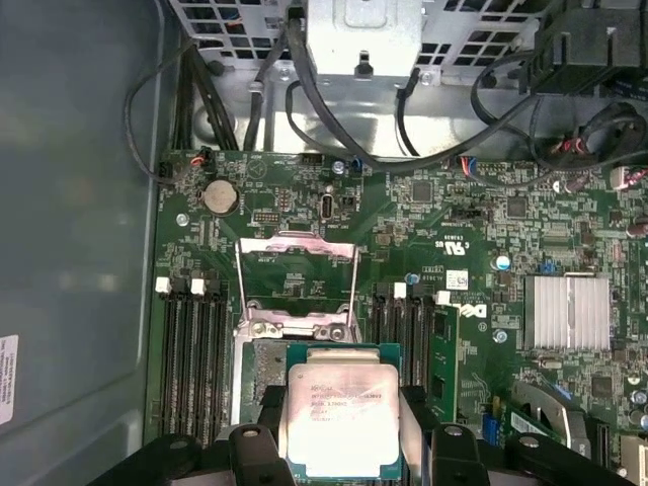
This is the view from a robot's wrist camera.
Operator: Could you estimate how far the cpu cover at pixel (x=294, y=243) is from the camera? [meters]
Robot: Around 0.244 meters.
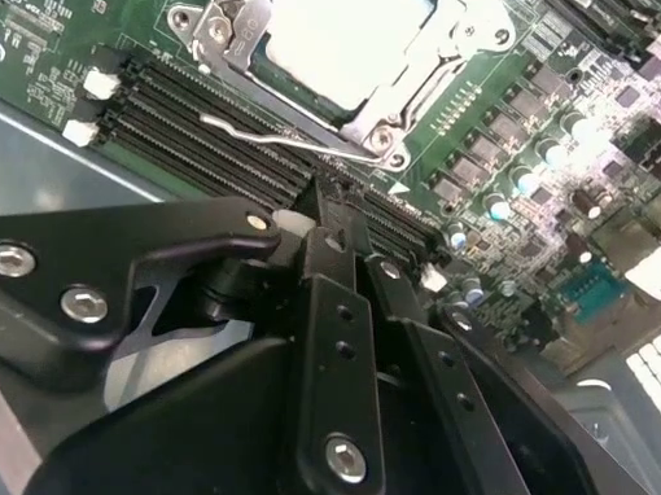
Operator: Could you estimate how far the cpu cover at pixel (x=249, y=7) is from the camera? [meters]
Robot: Around 0.162 meters.
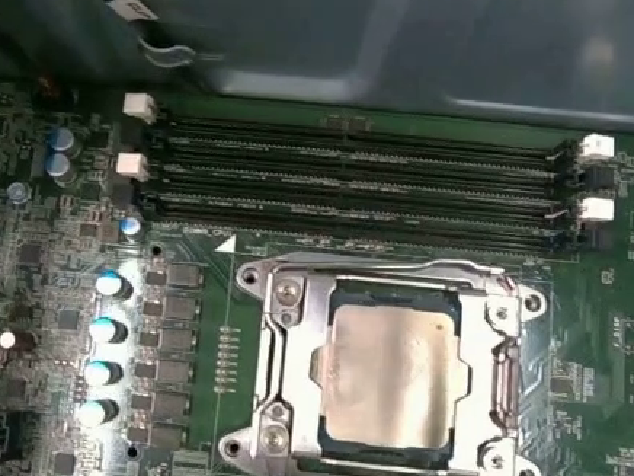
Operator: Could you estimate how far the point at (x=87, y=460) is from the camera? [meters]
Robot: Around 0.173 meters.
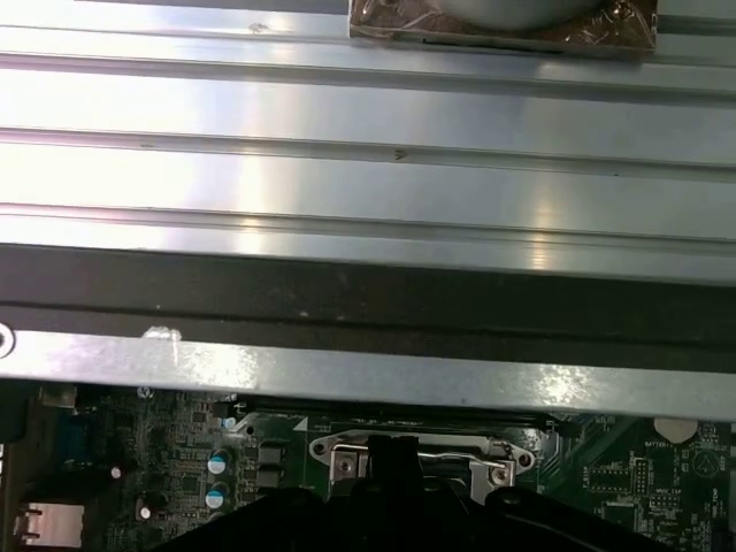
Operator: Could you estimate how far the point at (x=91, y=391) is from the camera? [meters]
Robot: Around 0.197 meters.
